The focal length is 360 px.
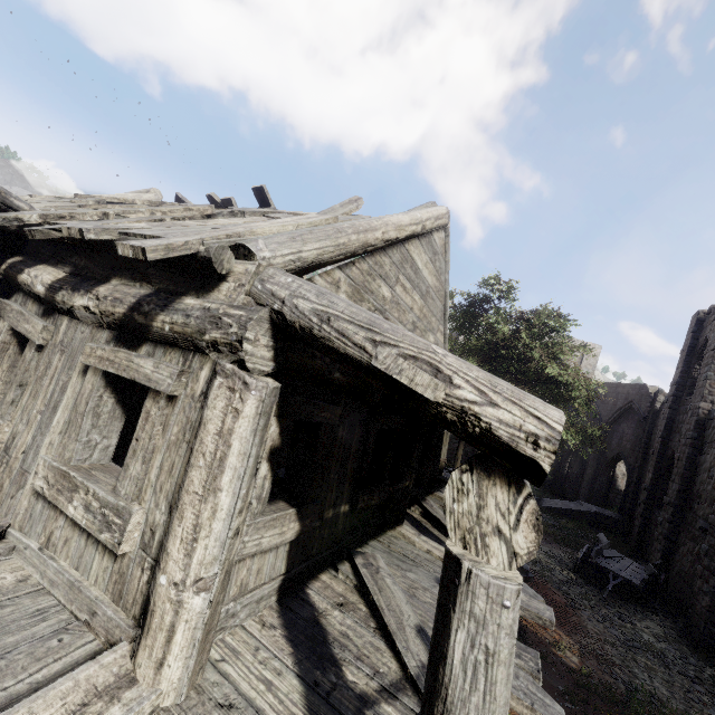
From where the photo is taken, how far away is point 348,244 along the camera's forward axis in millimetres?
4117

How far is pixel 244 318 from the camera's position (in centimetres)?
274

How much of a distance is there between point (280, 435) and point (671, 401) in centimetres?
2385

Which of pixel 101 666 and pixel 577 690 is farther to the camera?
pixel 577 690

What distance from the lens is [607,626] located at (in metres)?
10.0

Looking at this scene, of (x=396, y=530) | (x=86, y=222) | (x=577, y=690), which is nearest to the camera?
(x=86, y=222)

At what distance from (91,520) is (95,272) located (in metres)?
2.58

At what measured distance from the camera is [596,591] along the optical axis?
482 inches

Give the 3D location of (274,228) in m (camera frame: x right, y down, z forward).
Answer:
(-0.81, -1.25, 3.47)

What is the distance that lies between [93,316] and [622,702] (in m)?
11.2

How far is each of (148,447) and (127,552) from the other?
2.71 feet

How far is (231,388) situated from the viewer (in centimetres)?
261

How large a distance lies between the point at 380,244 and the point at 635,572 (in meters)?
15.8

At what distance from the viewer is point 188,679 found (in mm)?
2416

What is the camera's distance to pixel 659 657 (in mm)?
9125

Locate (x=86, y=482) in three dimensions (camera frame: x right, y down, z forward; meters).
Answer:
(-2.28, 1.05, 3.01)

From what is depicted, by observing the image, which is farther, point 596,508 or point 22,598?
point 596,508

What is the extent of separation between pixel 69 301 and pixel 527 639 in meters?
11.1

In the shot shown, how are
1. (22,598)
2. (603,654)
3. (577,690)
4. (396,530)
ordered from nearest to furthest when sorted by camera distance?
(22,598)
(396,530)
(577,690)
(603,654)

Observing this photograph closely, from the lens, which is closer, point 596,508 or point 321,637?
point 321,637

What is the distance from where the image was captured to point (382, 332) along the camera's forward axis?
2416 mm

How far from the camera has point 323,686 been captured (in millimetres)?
2959

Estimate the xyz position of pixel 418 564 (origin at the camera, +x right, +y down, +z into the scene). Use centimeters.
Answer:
(97, 330, 570)
